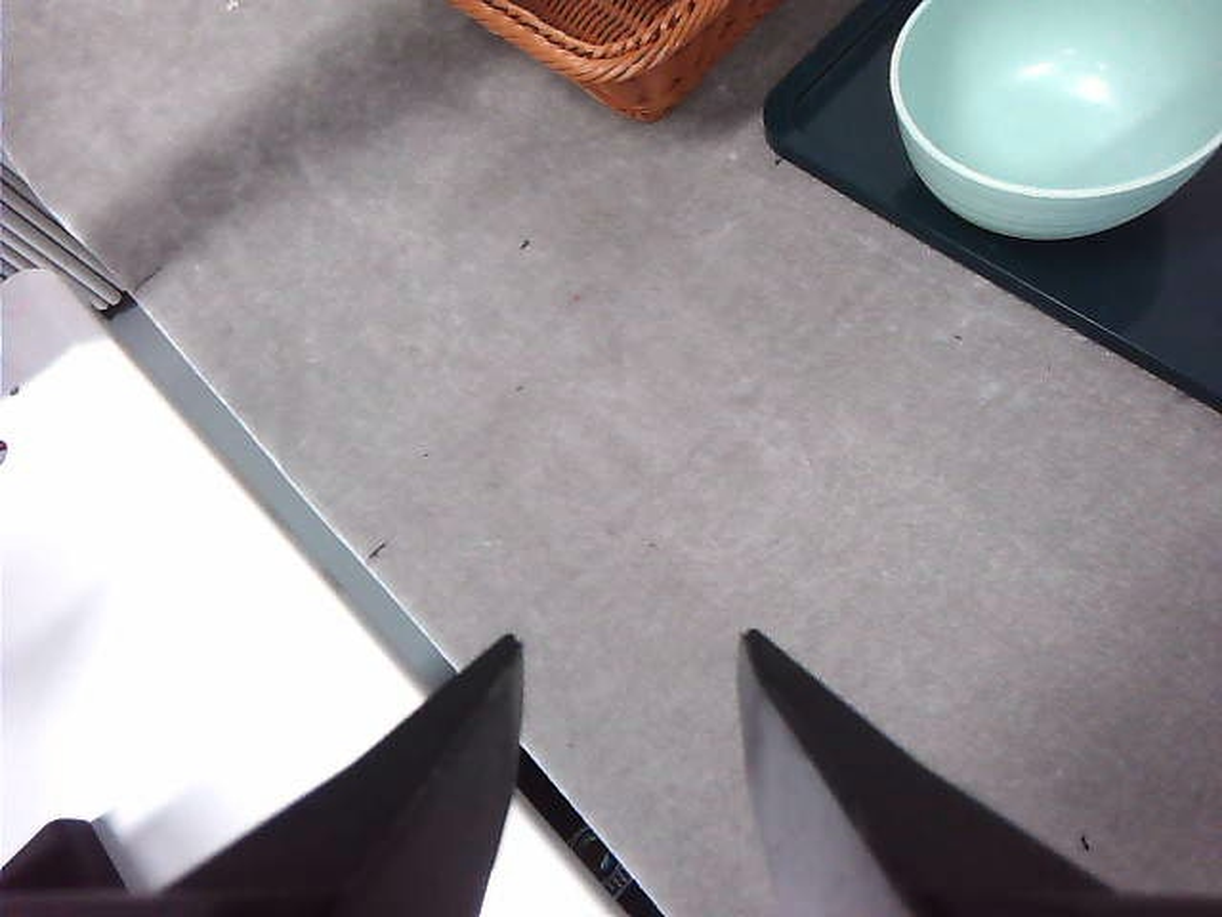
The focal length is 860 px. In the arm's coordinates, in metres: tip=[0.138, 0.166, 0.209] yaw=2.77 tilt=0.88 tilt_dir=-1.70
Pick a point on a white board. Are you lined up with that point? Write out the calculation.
White board: at (172, 631)
Spot straight below the gripper: (783, 800)
Offset right in the picture ≈ -0.245 m
Offset up in the picture ≈ 0.069 m
Picture right, in the arm's axes = (cos(yaw), sin(yaw)) = (cos(2.77), sin(2.77)) = (-0.932, 0.363)
Picture up, in the arm's axes = (-sin(yaw), cos(yaw)) = (-0.363, -0.932)
Move = offset right · picture right + offset up · picture up = -0.245 · (-0.932, 0.363) + 0.069 · (-0.363, -0.932) = (0.203, -0.153) m
New position = tip + move = (0.138, 0.166) + (0.203, -0.153) = (0.341, 0.013) m
Length of the move = √(0.203² + (-0.153)²) = 0.254 m
Lined up (within 0.02 m)? 0.254 ≥ 0.02, so no
